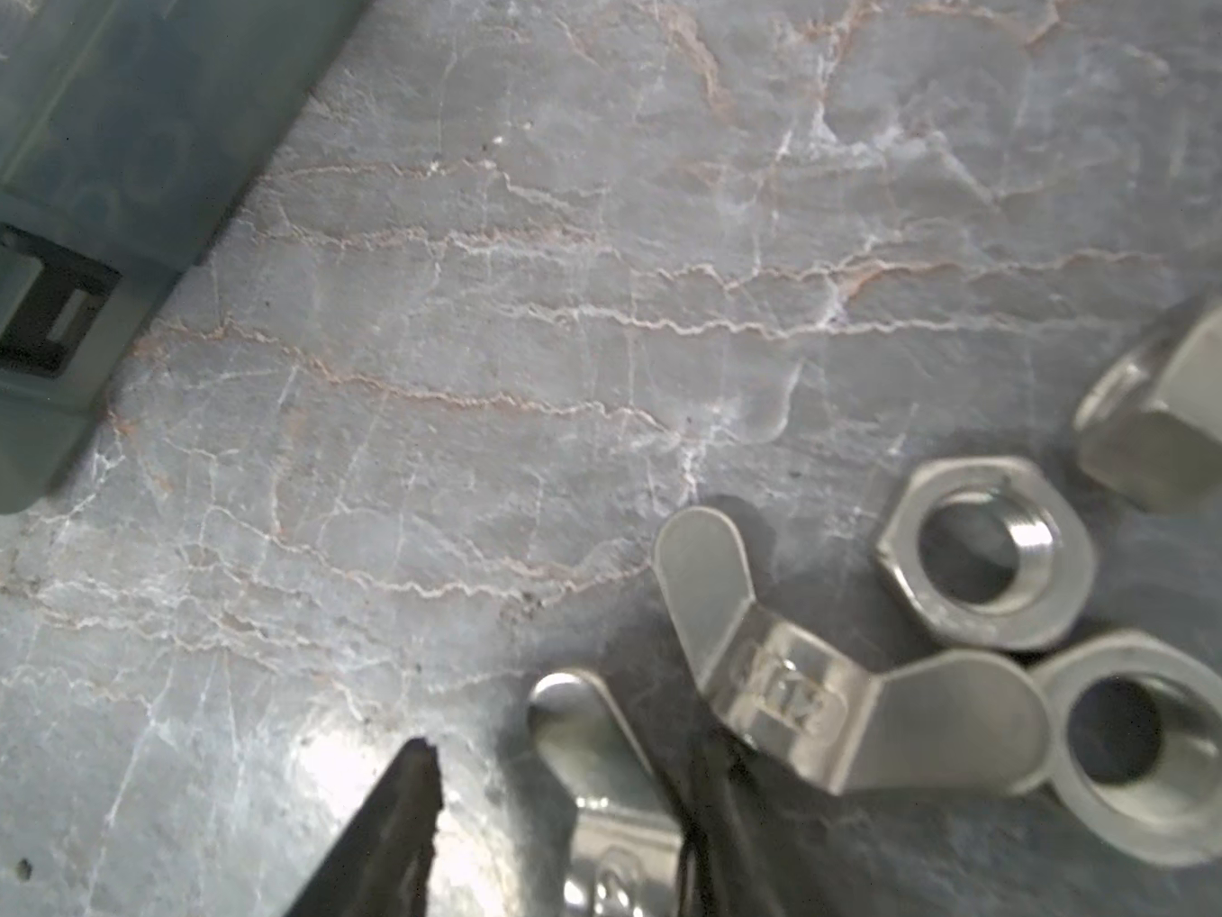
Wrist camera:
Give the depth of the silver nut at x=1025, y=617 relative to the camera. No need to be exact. Approximately 8 centimetres.
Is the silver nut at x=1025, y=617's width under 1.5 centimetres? no
